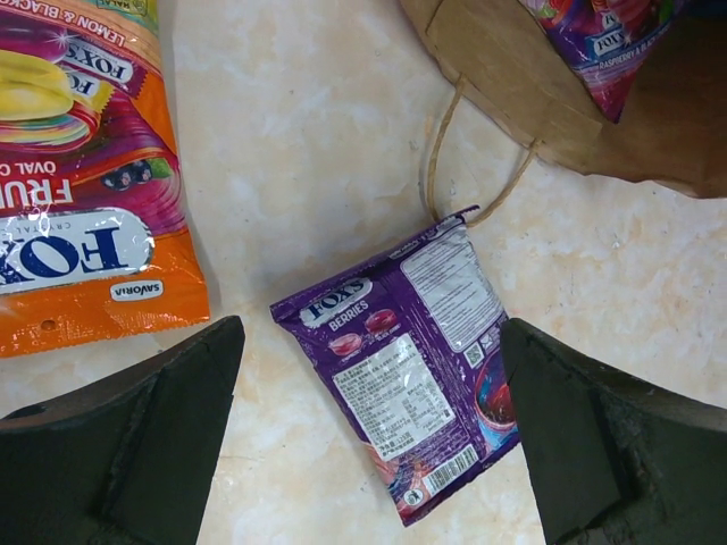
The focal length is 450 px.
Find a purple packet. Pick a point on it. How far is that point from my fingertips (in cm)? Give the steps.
Where the fingertips would meet: at (372, 330), depth ≈ 14.9 cm
Purple packet: at (398, 332), depth ≈ 24.5 cm
Forward = object depth - fingertip depth = 24.5 - 14.9 = 9.6 cm
Right of the fingertips ≈ 1.5 cm
Down from the fingertips ≈ 1.3 cm
Distance = sqrt(forward^2 + right^2 + down^2) = sqrt(9.6^2 + 1.5^2 + 1.3^2) = 9.8 cm
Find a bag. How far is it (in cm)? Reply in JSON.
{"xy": [99, 263], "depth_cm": 20.3}
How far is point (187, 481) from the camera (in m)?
0.107
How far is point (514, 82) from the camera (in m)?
0.315
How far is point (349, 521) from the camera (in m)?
0.267
